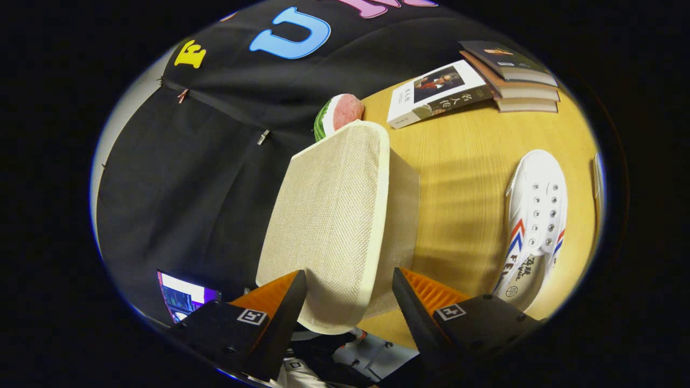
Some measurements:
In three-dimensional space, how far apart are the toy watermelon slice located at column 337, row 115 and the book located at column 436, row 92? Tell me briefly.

~29.4 cm

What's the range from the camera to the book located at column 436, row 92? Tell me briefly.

Around 27.8 cm.

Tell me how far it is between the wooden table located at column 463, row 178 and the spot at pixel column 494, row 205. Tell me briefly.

8.0 cm

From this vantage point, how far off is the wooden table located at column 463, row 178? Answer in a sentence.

The wooden table located at column 463, row 178 sits about 25.7 cm away.

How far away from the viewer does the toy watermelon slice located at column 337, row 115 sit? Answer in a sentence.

The depth is 46.6 cm.

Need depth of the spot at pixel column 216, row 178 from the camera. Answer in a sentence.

The depth is 76.0 cm.

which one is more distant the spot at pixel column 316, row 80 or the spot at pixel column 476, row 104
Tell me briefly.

the spot at pixel column 316, row 80

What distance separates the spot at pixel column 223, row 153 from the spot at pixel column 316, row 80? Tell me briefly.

approx 67.1 cm

